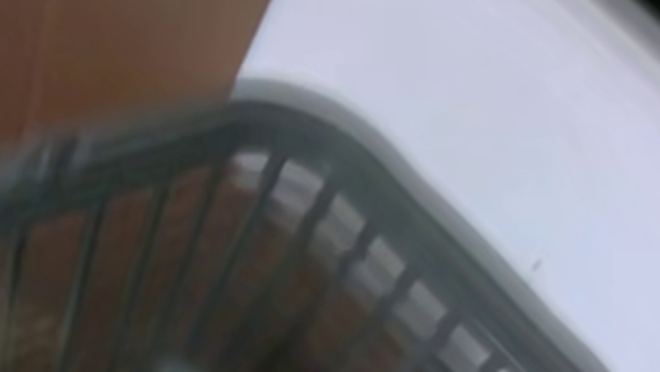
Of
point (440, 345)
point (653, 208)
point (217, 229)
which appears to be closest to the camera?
point (440, 345)

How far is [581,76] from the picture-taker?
48.8 centimetres

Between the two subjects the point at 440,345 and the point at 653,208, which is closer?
the point at 440,345

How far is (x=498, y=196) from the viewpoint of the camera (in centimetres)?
55.6

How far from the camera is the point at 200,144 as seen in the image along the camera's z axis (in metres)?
0.341

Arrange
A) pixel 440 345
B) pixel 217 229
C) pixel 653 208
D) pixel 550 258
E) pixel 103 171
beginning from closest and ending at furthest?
pixel 103 171, pixel 440 345, pixel 217 229, pixel 653 208, pixel 550 258

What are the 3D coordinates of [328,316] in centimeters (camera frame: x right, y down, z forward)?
(0.0, 8.9, 42.9)

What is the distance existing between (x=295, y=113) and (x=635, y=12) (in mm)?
299

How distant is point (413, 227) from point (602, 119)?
0.751ft

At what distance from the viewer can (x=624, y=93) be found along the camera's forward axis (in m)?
0.476

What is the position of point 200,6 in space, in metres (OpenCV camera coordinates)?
(-0.103, -0.146, 0.550)

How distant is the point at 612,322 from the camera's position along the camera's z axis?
522 millimetres

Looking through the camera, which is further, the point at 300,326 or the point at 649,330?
the point at 649,330

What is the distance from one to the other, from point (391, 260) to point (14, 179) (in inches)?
7.94

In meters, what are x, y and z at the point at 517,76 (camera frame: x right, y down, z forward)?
(0.158, -0.092, 0.517)

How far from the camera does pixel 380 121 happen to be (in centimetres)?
60.2

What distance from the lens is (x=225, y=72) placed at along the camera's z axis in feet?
2.105

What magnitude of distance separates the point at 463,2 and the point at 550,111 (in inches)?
4.58

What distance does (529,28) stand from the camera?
1.644ft

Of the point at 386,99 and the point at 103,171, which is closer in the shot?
the point at 103,171

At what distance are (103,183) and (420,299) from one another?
0.610 ft

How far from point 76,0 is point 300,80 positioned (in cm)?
23.0

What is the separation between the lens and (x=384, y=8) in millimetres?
566
